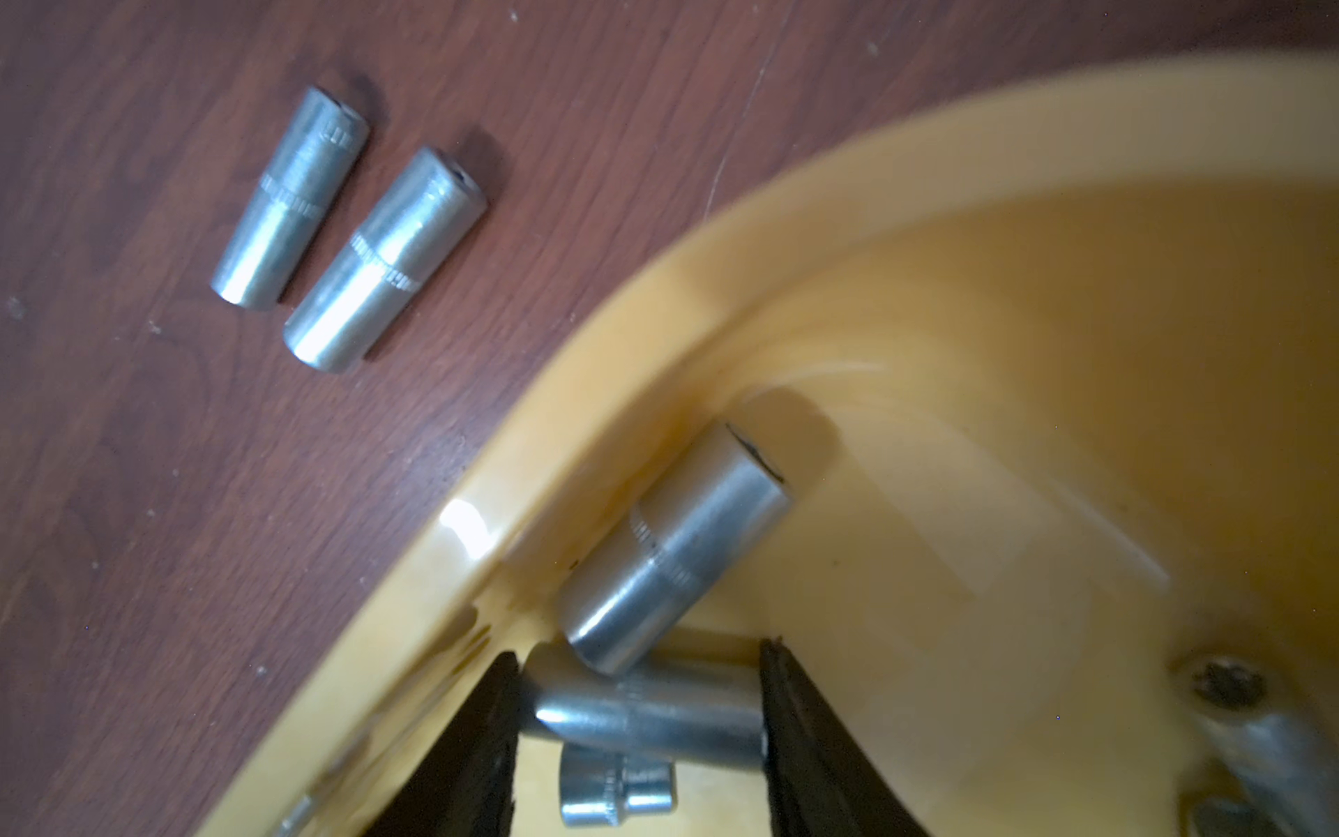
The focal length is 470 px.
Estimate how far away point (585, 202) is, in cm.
9.4
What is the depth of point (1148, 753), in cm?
8.7
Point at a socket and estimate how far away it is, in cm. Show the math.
Pixel: (653, 713)
Endpoints: (527, 690), (762, 721)
Apparent size = √((762 − 527)² + (721 − 690)²) = 237 px
Real size ≈ 4.5 cm
Distance from the camera = focal length × real size / apparent size = 470 × 4.5 / 237 = 8.9 cm
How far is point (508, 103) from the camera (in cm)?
9.3
